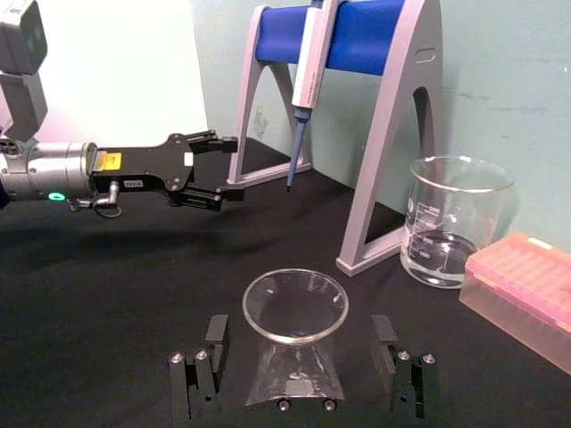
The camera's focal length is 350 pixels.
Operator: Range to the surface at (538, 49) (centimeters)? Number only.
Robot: 31.2
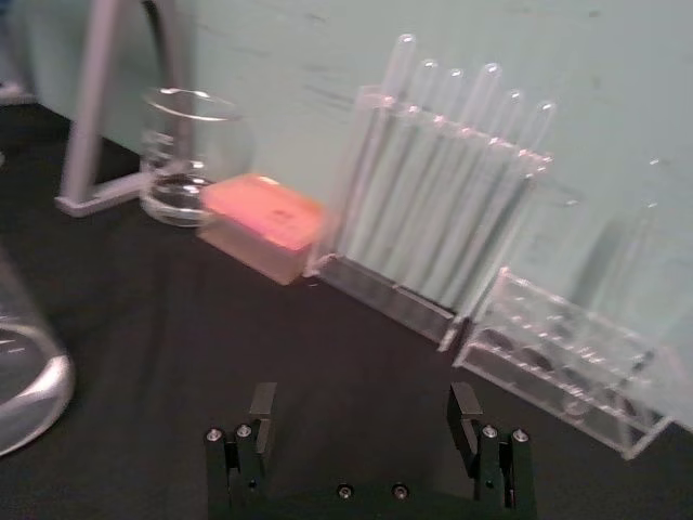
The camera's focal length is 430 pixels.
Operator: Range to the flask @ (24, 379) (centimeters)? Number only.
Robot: 23.7
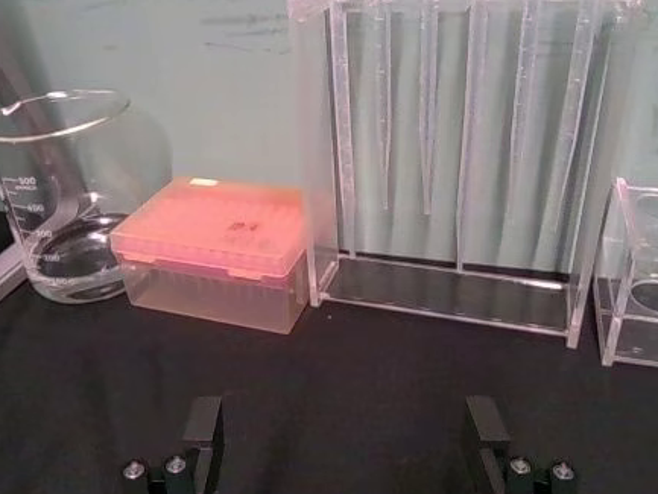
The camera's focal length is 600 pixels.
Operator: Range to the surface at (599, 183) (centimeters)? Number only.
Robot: 31.8
